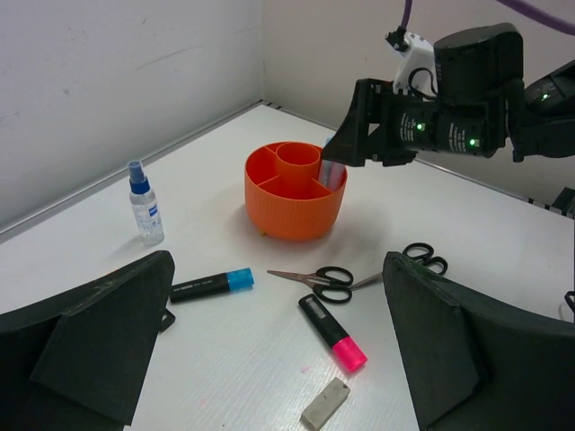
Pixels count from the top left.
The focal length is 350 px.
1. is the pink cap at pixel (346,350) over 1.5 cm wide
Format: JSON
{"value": true}
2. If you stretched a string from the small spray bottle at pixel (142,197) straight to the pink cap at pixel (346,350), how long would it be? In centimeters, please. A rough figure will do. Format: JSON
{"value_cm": 31}
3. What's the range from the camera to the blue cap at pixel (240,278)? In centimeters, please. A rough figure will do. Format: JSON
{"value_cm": 45}
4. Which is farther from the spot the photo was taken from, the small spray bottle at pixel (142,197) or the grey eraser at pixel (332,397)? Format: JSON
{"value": "small spray bottle"}
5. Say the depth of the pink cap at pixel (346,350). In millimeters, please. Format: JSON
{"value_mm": 386}
